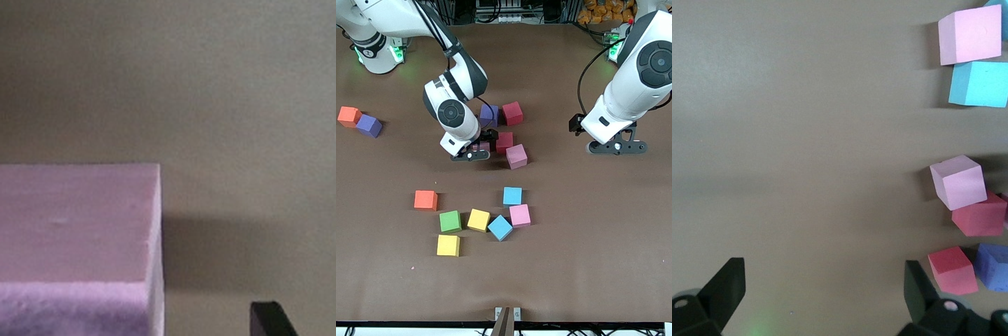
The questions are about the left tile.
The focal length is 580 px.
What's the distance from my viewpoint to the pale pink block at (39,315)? About 5.1 inches from the camera.
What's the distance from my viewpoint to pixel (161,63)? About 6.6 inches from the camera.
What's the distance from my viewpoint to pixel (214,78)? About 6.7 inches from the camera.
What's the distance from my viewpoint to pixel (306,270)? About 7.8 inches from the camera.
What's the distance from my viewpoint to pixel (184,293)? About 8.0 inches from the camera.
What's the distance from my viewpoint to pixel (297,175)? About 7.2 inches from the camera.
